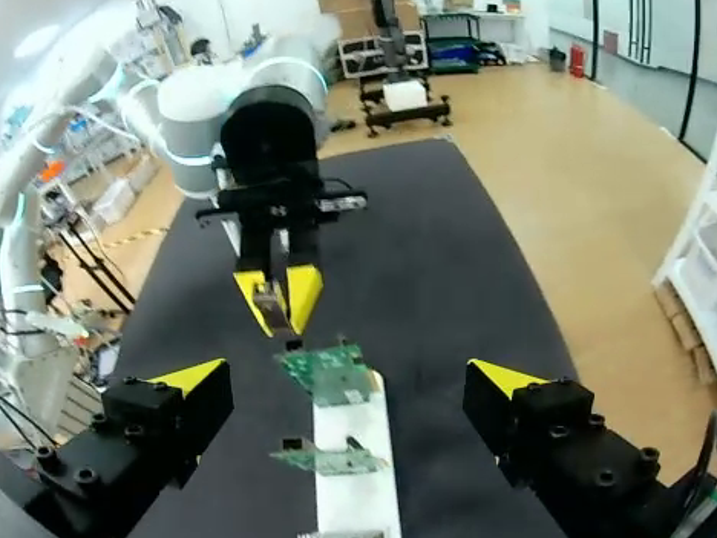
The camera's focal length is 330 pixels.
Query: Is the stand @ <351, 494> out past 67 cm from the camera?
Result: no
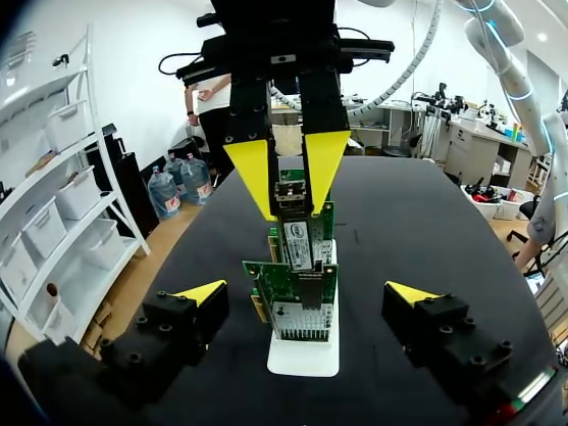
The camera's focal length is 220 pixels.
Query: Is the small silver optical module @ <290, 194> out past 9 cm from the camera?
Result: yes
